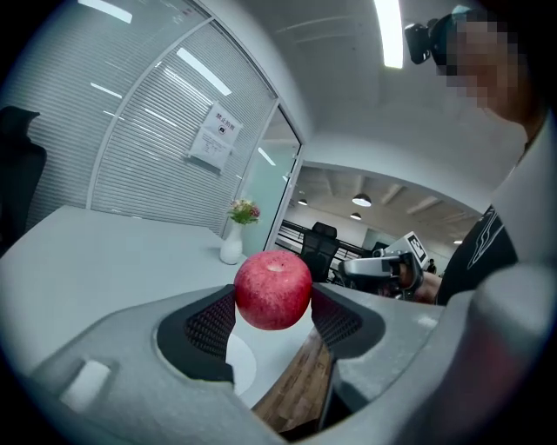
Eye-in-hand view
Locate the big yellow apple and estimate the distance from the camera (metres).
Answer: No big yellow apple in view, so I can't say.
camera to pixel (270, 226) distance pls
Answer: 2.12 m
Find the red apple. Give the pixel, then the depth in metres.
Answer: (273, 289), 0.08 m
